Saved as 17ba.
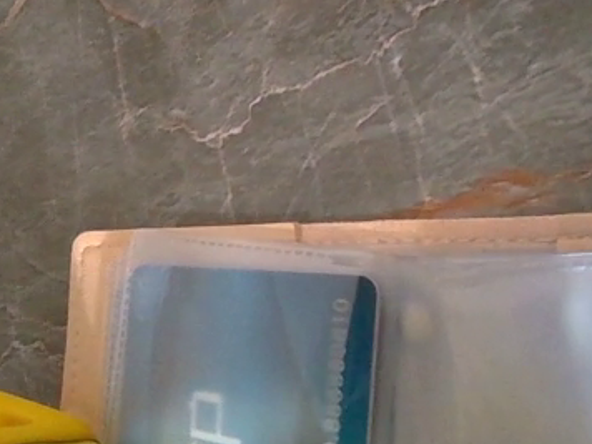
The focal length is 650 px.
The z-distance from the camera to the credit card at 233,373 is 11.4 centimetres.
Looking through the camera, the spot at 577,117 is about 8.8 centimetres away.
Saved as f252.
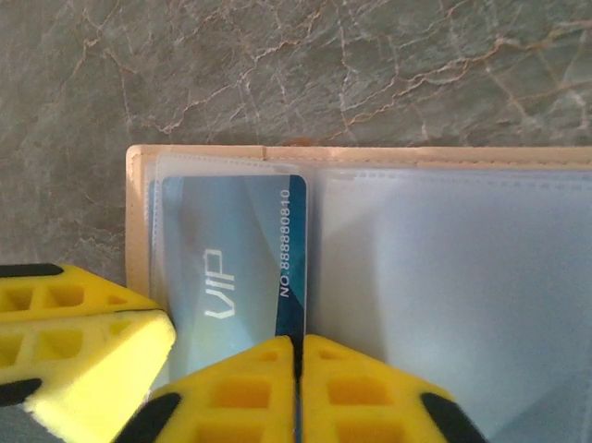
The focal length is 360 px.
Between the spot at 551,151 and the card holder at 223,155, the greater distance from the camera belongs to the card holder at 223,155.
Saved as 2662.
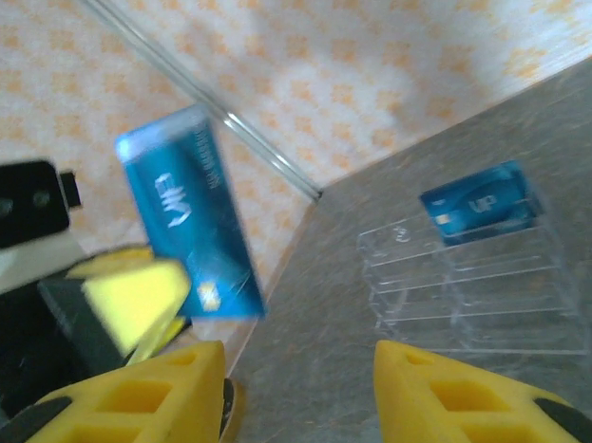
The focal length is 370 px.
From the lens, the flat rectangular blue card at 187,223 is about 15.4 centimetres away.
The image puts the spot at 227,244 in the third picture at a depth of 15.1 centimetres.
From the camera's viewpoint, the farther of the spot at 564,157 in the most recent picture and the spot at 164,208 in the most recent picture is the spot at 564,157 in the most recent picture.
